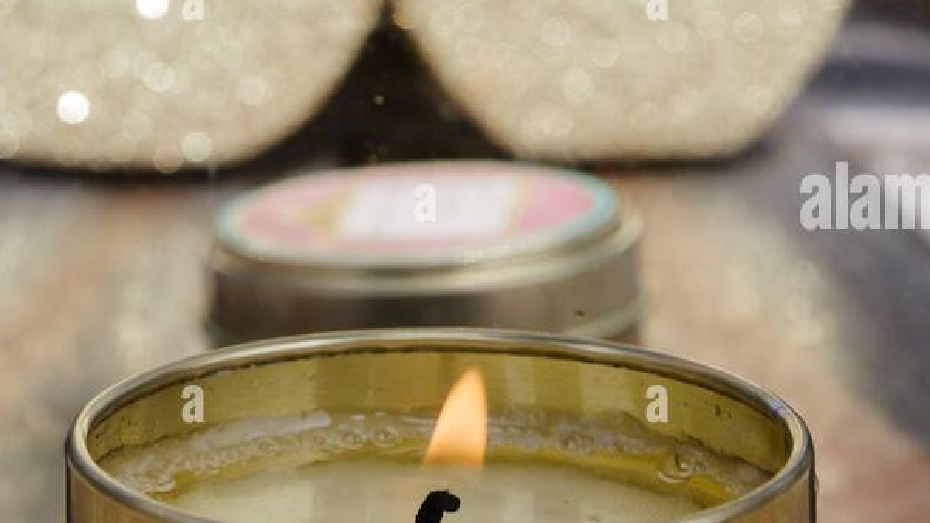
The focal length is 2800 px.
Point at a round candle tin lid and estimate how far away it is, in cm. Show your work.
Position in the image: (427, 249)
Opposite edges: (215, 259), (633, 245)
Apparent size = √((633 − 215)² + (259 − 245)²) = 418 px
Physical size ≈ 6.8 cm
Distance from the camera = focal length × physical size / apparent size = 2800 × 6.8 / 418 = 45.6 cm
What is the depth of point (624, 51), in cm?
48.3
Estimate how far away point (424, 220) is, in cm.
47.4
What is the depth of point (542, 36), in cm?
48.3
